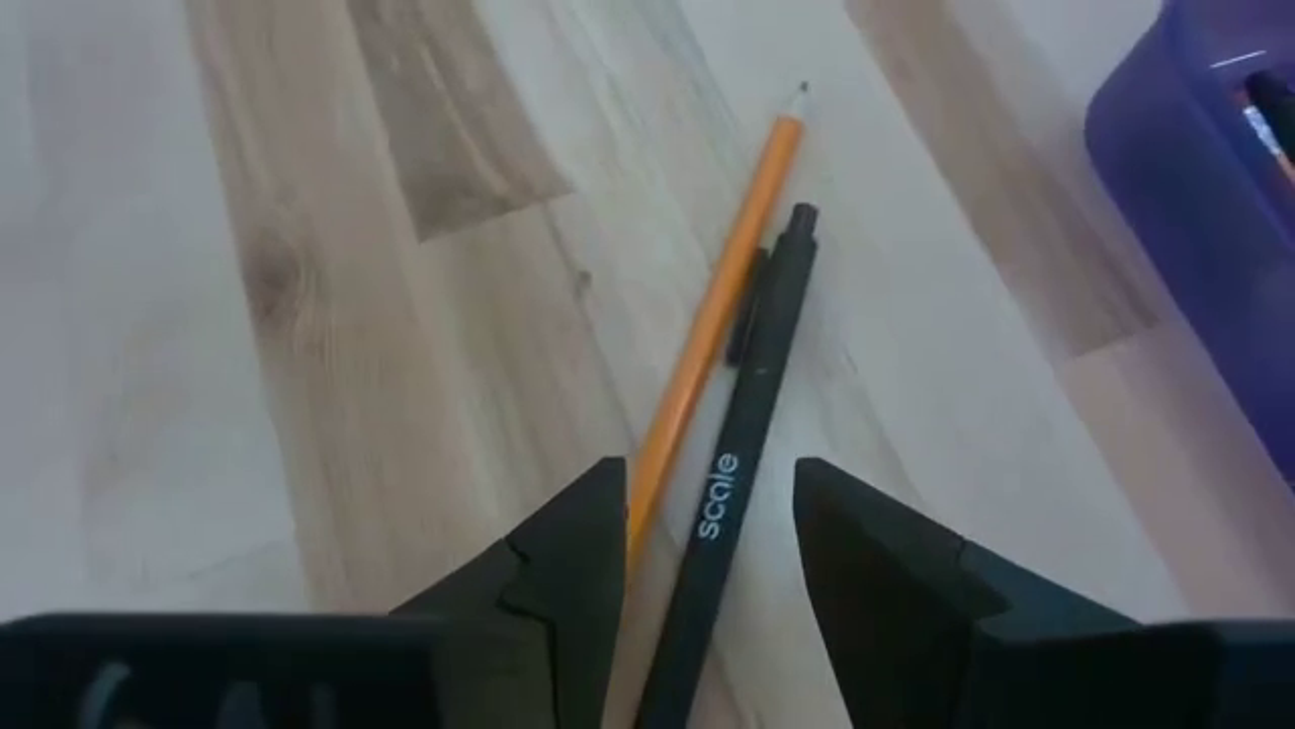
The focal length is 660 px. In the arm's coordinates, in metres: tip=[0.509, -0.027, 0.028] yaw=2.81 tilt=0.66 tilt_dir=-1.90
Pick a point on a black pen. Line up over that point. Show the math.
Black pen: at (725, 507)
Going straight down, the gripper lands at: (702, 501)
Gap right in the picture ≈ 0.004 m
Gap up in the picture ≈ -0.001 m
Picture right, in the arm's axes = (cos(yaw), sin(yaw)) = (cos(2.81), sin(2.81)) = (-0.946, 0.326)
Picture up, in the arm's axes = (-sin(yaw), cos(yaw)) = (-0.326, -0.946)
Move = gap right · picture right + gap up · picture up = 0.004 · (-0.946, 0.326) + (-0.001) · (-0.326, -0.946) = (-0.003, 0.002) m
Target = tip + move = (0.509, -0.027) + (-0.003, 0.002) = (0.506, -0.025) m
Length of the move = √((-0.003)² + 0.002²) = 0.004 m
Already lined up (within 0.02 m)? 0.004 < 0.02, so yes
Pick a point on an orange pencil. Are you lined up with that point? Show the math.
Orange pencil: at (709, 325)
Going straight down, the gripper lands at: (702, 501)
Gap right in the picture ≈ 0.003 m
Gap up in the picture ≈ 0.041 m
Picture right, in the arm's axes = (cos(yaw), sin(yaw)) = (cos(2.81), sin(2.81)) = (-0.946, 0.326)
Picture up, in the arm's axes = (-sin(yaw), cos(yaw)) = (-0.326, -0.946)
Move = gap right · picture right + gap up · picture up = 0.003 · (-0.946, 0.326) + 0.041 · (-0.326, -0.946) = (-0.016, -0.038) m
Target = tip + move = (0.509, -0.027) + (-0.016, -0.038) = (0.493, -0.065) m
Length of the move = √((-0.016)² + (-0.038)²) = 0.041 m
Lined up (within 0.02 m)? 0.041 ≥ 0.02, so no
